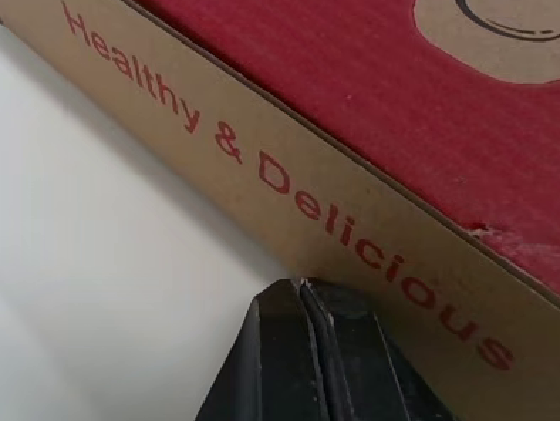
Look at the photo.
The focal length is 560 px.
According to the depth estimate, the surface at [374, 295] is 8.7 centimeters from the camera.
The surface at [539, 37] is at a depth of 8.8 centimeters.
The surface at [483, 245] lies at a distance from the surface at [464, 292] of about 0.9 centimeters.
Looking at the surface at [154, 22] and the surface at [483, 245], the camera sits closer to the surface at [483, 245].
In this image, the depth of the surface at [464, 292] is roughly 7.3 centimeters.
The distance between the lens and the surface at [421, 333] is 8.4 centimeters.
